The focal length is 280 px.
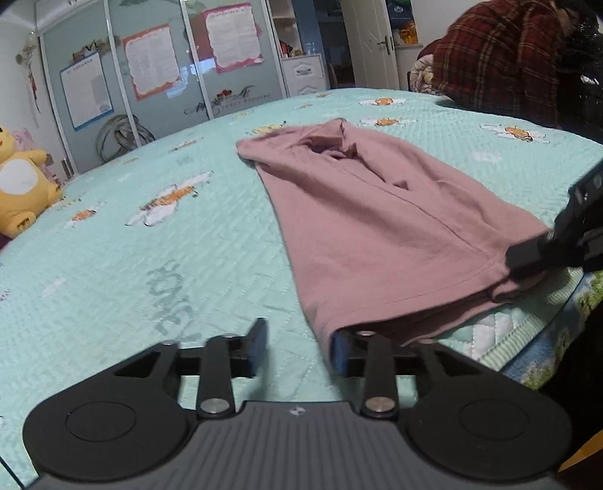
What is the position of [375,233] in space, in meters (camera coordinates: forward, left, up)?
(0.226, -0.065, 0.018)

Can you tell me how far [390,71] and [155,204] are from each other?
2739mm

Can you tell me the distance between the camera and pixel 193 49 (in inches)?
68.61

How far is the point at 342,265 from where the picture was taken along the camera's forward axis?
0.197 metres

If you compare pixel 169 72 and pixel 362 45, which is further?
pixel 362 45

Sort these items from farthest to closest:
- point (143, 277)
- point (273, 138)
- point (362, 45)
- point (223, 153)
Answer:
point (362, 45) > point (223, 153) > point (273, 138) > point (143, 277)

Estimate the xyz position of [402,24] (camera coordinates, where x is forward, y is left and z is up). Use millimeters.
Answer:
(1917, -1043, 2279)

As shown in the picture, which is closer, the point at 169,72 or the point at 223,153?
the point at 223,153

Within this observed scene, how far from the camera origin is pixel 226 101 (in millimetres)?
2089

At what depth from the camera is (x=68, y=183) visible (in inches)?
48.84

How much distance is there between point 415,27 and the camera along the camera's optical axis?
1.822 metres

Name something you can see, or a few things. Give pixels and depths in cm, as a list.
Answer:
- green quilted bed (181,264): 27.1 cm

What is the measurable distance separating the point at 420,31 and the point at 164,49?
228.4 cm

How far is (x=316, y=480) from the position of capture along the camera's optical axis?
1.67 inches

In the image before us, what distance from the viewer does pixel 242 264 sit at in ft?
0.815

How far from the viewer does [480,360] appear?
12.5cm

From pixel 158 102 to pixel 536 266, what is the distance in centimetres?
255.3

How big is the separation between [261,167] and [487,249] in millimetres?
341
